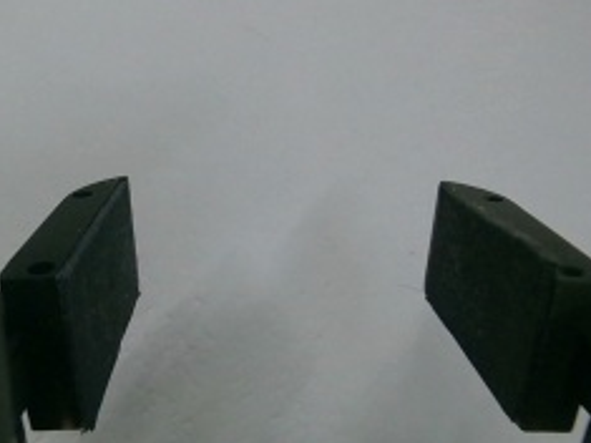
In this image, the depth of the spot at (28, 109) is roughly 15.5 cm.
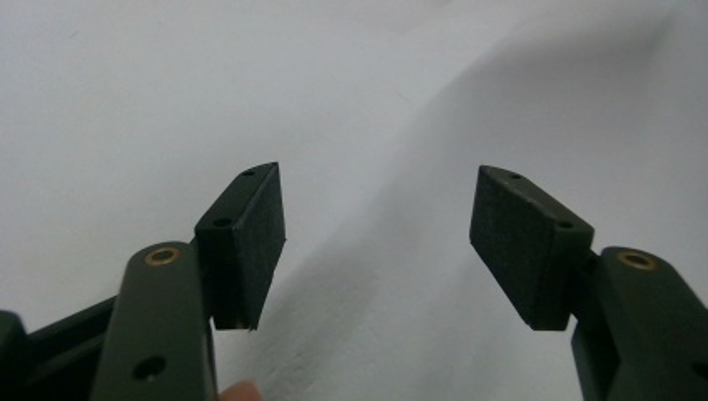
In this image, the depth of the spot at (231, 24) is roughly 20.1 cm.
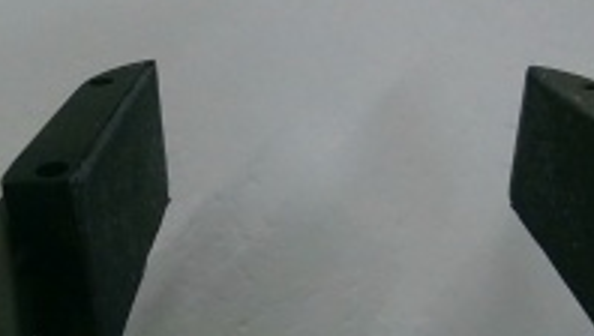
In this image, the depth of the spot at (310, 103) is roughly 14.1 cm.
